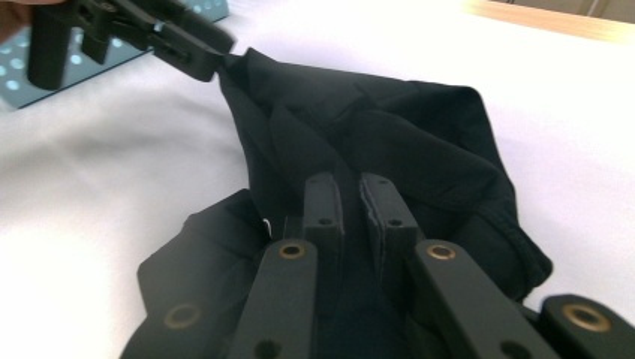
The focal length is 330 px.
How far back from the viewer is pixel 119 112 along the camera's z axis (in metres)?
0.303

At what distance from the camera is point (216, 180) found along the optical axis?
0.755ft

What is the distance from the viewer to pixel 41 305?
0.181 m

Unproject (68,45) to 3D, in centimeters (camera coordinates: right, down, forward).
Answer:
(-18.1, -9.7, 23.5)

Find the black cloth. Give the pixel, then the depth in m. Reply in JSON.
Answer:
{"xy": [418, 141], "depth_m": 0.171}

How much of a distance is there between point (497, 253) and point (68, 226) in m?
0.256

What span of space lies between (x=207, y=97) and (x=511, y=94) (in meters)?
0.261

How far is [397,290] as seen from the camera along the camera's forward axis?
0.272 ft

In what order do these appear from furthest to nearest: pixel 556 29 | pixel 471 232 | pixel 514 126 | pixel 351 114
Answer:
pixel 556 29, pixel 514 126, pixel 351 114, pixel 471 232

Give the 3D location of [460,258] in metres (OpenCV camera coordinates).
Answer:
(0.030, 0.017, 0.069)

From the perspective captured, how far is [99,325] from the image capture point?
0.169m

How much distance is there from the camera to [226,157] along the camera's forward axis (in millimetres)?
245

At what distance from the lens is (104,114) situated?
1.001ft

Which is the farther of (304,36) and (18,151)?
(304,36)

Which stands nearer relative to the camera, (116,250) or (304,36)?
(116,250)

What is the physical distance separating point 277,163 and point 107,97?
0.254 m

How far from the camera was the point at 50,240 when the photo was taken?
0.692 ft

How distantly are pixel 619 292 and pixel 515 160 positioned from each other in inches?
3.52
